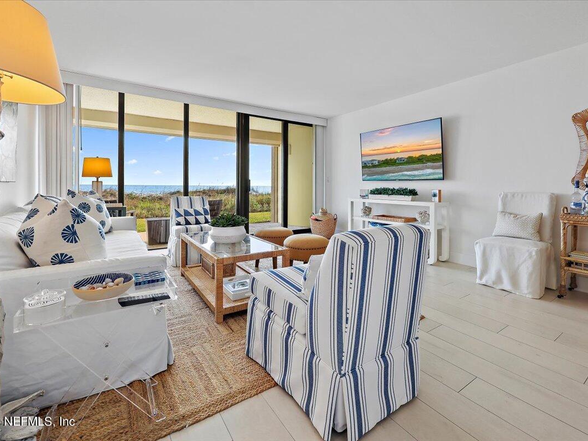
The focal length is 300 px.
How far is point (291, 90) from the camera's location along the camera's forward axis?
4418 millimetres

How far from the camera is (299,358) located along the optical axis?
137 cm

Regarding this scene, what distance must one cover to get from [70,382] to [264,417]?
0.93 meters

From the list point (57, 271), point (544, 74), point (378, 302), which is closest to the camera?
point (378, 302)

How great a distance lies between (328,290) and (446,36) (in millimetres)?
2936

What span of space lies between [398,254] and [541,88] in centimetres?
343

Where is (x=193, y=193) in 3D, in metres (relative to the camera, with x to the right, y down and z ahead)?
(-1.73, -0.47, 5.17)

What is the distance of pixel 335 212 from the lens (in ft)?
20.5

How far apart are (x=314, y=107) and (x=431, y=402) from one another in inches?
194

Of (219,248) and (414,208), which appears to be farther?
(414,208)

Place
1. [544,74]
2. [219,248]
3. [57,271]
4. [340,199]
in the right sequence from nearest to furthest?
[57,271] < [219,248] < [544,74] < [340,199]

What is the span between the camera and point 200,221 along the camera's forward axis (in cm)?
411

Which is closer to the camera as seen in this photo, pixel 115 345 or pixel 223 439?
pixel 223 439

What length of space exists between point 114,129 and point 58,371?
162 inches

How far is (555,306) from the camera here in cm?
267

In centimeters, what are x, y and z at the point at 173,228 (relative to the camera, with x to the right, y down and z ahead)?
(-155, 10, 384)

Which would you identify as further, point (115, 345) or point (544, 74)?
point (544, 74)

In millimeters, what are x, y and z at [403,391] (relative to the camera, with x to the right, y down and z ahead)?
(513, 800, 1408)

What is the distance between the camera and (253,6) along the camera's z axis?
240 centimetres

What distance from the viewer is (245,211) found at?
5523 mm

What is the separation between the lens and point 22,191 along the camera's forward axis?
292 centimetres

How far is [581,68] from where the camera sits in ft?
9.84

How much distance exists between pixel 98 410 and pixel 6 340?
500 millimetres
